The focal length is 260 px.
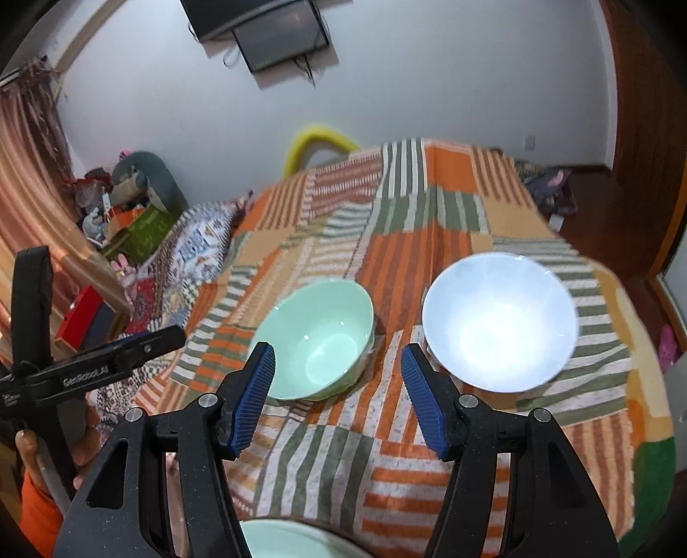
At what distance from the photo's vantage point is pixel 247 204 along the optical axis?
0.785m

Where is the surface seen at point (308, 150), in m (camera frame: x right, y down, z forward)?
(-0.146, -0.712, 1.270)

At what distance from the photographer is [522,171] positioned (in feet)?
3.293

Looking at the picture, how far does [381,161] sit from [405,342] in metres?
0.475

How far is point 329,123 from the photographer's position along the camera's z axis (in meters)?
1.172

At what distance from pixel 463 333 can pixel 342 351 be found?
12.6cm

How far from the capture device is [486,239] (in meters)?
0.332

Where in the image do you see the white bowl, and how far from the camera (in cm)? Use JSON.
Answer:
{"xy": [500, 322], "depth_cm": 22.8}

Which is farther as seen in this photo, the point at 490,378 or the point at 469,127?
the point at 469,127

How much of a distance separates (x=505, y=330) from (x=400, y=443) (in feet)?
0.480

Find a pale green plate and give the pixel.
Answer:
(292, 541)

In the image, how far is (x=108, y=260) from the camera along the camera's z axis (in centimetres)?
119.1

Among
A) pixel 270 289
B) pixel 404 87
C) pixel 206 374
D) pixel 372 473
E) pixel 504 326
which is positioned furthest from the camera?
pixel 404 87

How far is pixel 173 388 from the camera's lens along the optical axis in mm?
334

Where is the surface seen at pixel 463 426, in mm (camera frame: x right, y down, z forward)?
(39, 44, 67)

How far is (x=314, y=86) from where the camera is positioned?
3.355 feet

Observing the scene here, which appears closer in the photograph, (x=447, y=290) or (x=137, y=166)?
(x=447, y=290)

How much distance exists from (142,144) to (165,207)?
1.575ft

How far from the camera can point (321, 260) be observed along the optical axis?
0.417 meters
